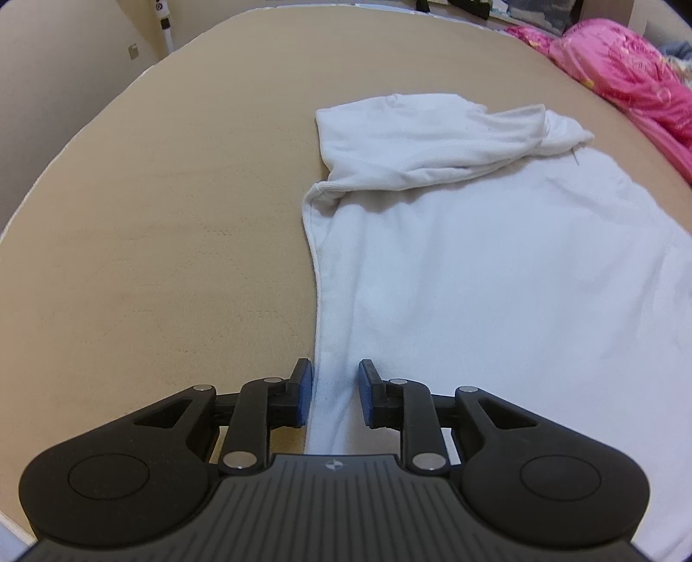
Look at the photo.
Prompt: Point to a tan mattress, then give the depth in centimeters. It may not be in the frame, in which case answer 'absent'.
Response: (173, 216), 26.4 centimetres

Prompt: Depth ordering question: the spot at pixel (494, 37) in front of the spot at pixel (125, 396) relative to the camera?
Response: No

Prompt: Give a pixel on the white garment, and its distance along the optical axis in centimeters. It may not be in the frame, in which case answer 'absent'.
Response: (498, 268), 22.4 centimetres

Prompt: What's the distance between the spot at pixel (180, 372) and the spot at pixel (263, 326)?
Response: ~6.4 centimetres

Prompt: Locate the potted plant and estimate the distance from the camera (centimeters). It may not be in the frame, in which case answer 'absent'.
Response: absent

